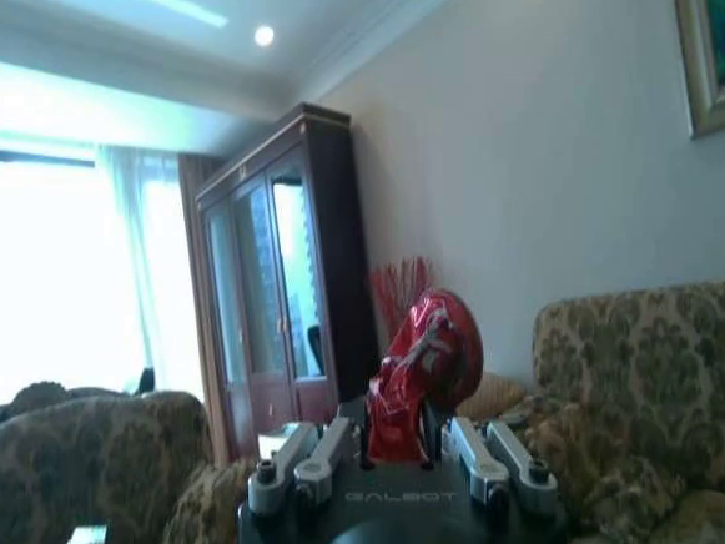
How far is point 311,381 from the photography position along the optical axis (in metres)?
2.67

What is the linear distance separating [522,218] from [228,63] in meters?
2.24

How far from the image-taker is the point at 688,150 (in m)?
1.61

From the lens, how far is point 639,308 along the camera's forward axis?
4.928 ft

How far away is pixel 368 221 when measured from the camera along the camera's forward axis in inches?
111.26

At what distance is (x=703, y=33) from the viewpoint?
1554 mm

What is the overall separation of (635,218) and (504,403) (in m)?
0.82

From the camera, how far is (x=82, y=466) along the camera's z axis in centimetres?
129.5

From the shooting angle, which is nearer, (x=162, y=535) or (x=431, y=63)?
(x=162, y=535)

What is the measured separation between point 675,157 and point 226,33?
257.1 cm

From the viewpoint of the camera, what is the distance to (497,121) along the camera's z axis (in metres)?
2.15

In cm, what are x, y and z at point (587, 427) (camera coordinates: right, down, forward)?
(78.2, 40.6, 138.5)

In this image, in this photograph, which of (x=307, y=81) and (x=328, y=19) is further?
(x=307, y=81)

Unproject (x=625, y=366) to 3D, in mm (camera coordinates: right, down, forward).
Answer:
(987, 265, 1494)

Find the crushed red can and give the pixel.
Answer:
(418, 376)

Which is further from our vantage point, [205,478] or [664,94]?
[664,94]

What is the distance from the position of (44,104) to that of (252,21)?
1.34 m

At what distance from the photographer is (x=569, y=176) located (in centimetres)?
191.7
